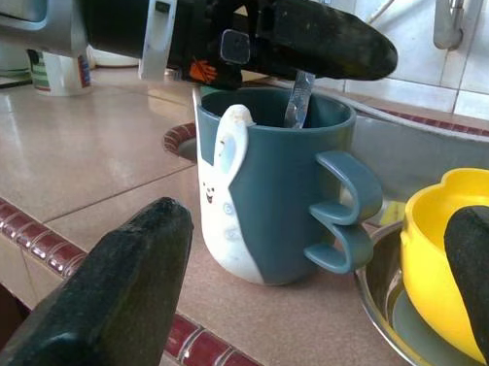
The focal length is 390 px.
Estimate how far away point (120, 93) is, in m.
0.594
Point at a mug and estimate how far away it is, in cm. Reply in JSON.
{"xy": [273, 214], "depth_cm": 17.9}
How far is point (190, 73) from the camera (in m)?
0.173
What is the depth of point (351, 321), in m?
0.197
